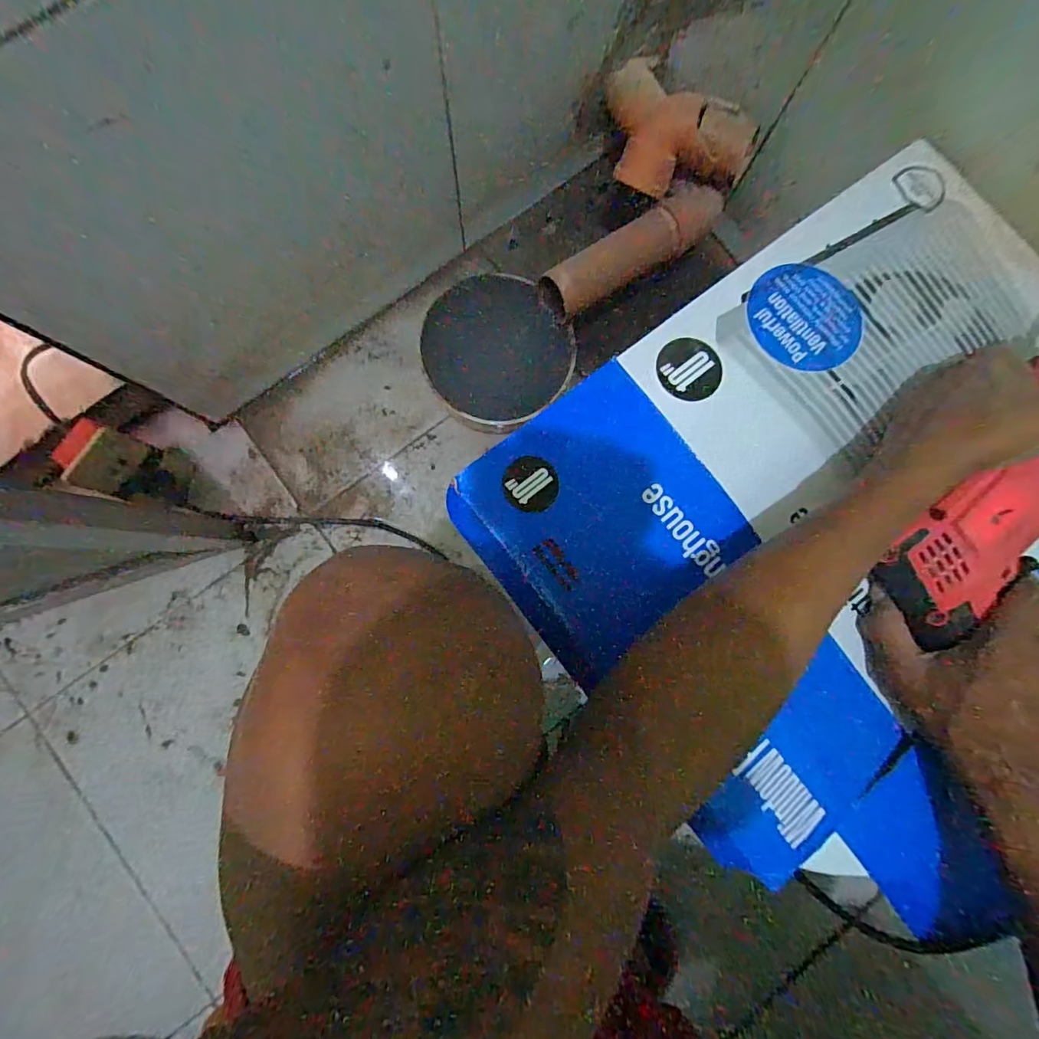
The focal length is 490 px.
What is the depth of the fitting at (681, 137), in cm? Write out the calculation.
Endpoints: (616, 126), (758, 126)
Real size ≈ 15.4 cm
Apparent size = 758 - 616 = 142 px
Depth = focal length · real size / apparent size = 490 · 15.4 / 142 = 53.1 cm
